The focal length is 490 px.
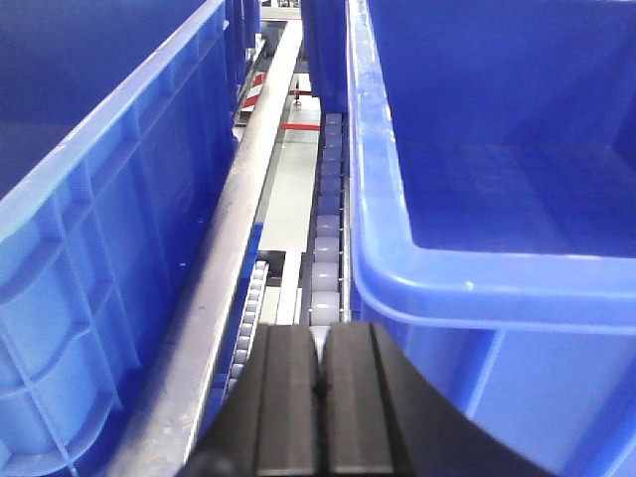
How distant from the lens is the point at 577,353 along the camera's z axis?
15.6 centimetres

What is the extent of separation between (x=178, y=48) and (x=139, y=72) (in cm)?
5.4

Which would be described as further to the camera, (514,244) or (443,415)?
(514,244)

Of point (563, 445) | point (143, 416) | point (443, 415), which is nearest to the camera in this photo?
point (443, 415)

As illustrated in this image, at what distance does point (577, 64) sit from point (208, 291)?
462 mm

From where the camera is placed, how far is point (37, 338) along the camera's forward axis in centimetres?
19.9

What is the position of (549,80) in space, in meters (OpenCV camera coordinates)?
(0.256, -0.157, 0.549)

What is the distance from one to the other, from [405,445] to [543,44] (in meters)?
0.560

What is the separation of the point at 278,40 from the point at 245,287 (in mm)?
751

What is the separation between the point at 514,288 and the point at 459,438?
7.6 cm

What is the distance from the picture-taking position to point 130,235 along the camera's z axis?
0.272 metres

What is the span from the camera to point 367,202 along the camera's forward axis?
0.170 meters

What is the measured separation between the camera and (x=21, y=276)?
0.181 meters

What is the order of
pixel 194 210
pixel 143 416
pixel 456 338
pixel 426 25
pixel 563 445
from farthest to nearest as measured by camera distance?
1. pixel 426 25
2. pixel 194 210
3. pixel 143 416
4. pixel 563 445
5. pixel 456 338

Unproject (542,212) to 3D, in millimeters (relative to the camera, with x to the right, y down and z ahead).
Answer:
(214, -10, 473)

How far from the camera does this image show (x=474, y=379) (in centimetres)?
15.9

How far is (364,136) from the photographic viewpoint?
0.215 m

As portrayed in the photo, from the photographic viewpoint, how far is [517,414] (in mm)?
174

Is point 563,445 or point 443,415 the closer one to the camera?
point 443,415

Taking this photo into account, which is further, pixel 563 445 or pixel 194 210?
pixel 194 210

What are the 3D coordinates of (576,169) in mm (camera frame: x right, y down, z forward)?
(285, -58, 544)

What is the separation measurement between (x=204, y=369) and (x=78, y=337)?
90mm

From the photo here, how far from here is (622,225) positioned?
1.500 ft
